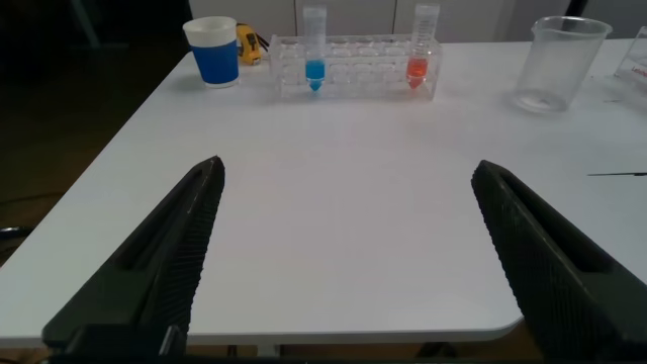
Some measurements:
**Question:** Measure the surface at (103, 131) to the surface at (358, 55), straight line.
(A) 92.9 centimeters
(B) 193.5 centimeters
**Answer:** B

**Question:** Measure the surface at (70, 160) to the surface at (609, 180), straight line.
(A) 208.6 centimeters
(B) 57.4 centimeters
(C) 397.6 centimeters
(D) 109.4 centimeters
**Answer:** A

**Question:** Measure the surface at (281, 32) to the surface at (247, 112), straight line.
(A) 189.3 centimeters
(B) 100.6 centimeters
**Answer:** B

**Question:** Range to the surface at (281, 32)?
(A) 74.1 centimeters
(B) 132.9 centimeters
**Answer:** B

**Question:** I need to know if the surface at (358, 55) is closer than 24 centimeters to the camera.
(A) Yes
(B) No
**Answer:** B

